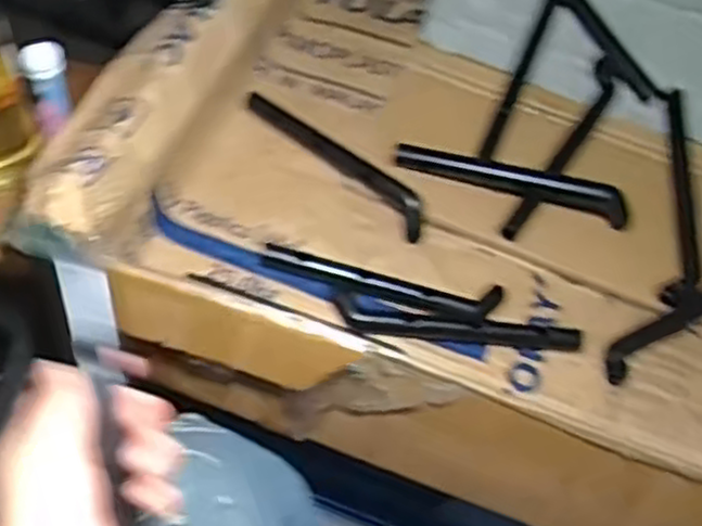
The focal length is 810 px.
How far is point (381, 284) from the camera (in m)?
0.798
